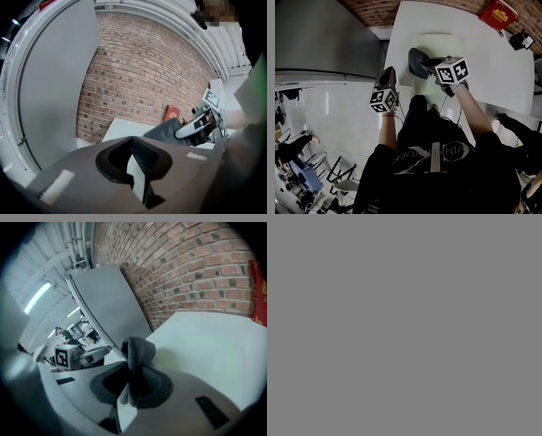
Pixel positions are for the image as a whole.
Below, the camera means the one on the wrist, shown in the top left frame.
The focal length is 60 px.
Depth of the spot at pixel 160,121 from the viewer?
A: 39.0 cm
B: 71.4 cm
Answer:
B
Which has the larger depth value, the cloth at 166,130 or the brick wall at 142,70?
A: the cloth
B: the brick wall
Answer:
B
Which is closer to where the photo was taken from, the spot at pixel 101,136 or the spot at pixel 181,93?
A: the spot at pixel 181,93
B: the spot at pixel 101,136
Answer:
B
